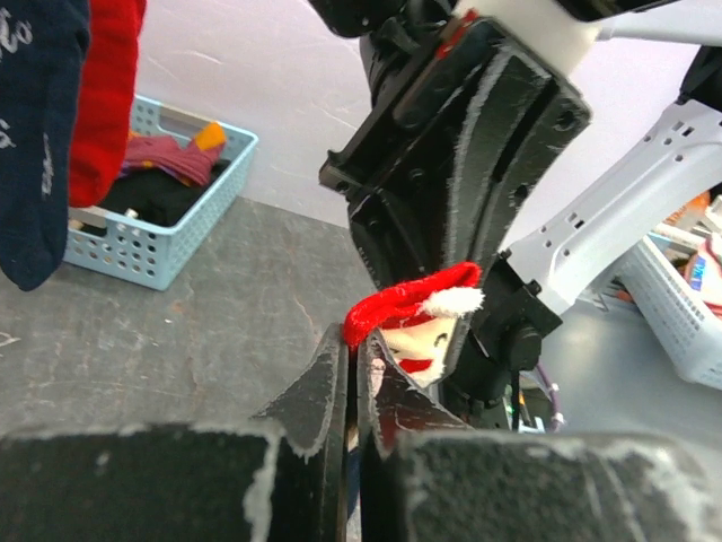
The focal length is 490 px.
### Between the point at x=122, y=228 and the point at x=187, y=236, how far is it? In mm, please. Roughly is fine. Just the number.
67

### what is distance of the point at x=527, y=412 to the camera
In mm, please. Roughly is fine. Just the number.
518

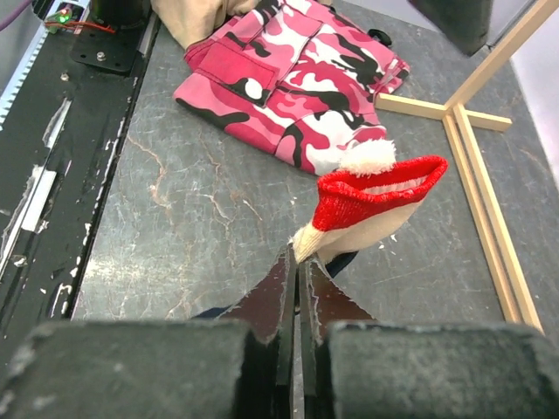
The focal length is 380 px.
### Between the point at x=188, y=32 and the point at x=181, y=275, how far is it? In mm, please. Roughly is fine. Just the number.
346

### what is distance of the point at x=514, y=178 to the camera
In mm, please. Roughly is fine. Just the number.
621

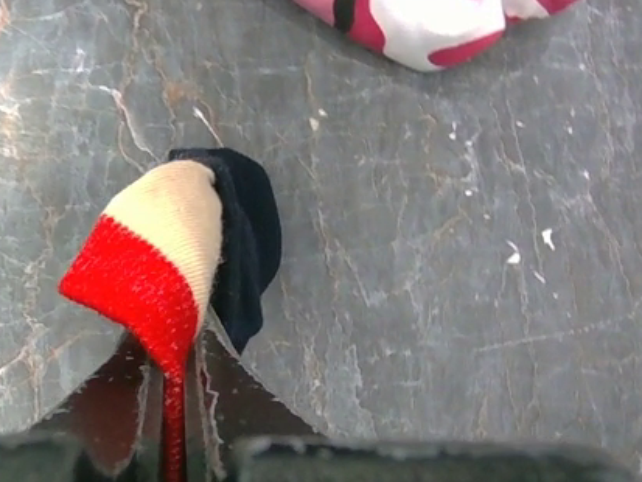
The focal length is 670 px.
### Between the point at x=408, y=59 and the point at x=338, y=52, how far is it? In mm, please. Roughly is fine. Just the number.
35

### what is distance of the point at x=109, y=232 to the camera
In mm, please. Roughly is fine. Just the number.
110

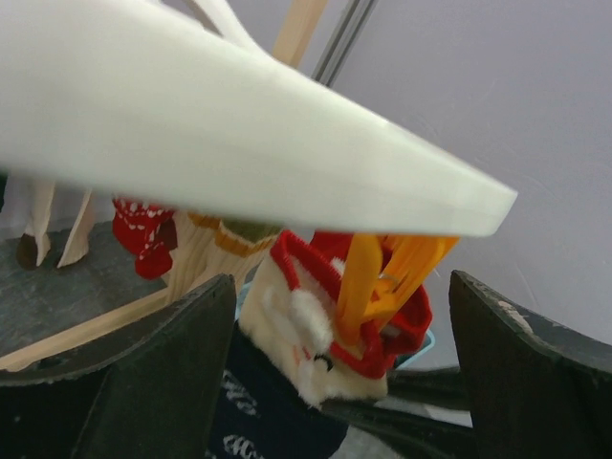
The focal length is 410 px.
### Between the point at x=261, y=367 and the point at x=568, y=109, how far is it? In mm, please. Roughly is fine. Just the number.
482

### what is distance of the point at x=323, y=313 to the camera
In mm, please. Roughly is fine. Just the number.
183

